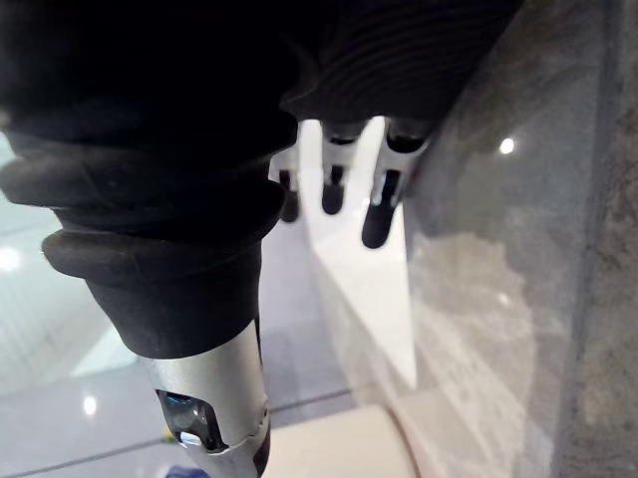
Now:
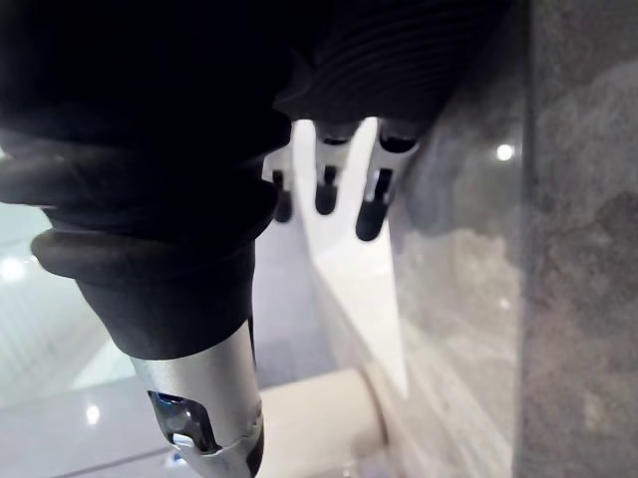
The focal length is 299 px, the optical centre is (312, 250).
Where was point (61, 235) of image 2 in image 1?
on the gripper
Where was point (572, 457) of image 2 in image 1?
[620, 453]
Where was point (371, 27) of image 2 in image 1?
on the gripper
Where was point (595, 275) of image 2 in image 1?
out of view
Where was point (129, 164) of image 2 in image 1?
on the gripper
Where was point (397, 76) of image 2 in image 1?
on the gripper
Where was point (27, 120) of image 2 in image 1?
on the gripper
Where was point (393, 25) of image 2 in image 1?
on the gripper
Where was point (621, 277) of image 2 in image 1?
out of view
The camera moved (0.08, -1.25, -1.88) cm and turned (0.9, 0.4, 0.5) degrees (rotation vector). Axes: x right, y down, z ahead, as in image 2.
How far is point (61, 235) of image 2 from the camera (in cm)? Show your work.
Same point in image 1: it moves with the camera, so can't triangulate
Estimated depth: about 4.9 cm
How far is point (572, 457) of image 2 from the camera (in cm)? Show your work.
Same point in image 1: (620, 453)
Lens distortion: too large to triangulate
Estimated depth: about 11.1 cm
